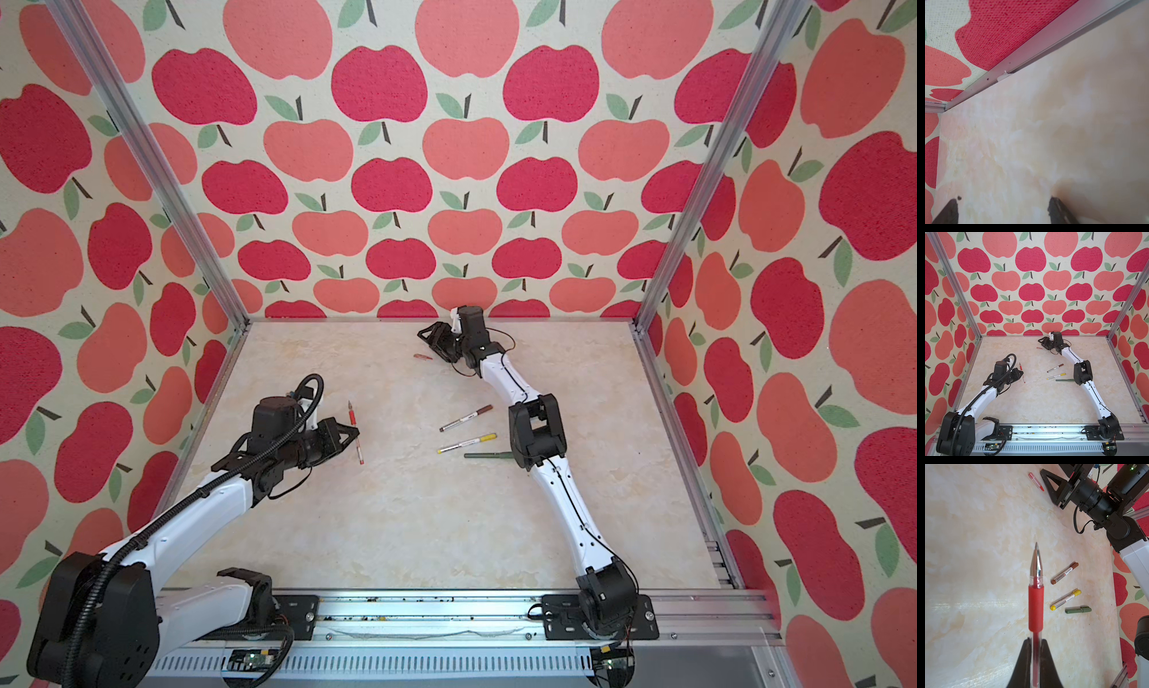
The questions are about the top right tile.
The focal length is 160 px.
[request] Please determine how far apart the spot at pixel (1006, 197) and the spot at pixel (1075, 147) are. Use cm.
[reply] ~8.9 cm.
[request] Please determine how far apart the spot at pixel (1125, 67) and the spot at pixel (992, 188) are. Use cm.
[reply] ~15.5 cm.
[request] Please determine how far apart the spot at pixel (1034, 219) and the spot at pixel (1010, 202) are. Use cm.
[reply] ~3.3 cm.
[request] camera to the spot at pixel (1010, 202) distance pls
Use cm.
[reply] ~14.0 cm.
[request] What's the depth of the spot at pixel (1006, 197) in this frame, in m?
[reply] ~0.144 m.
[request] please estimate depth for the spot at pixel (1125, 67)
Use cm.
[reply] ~8.1 cm.
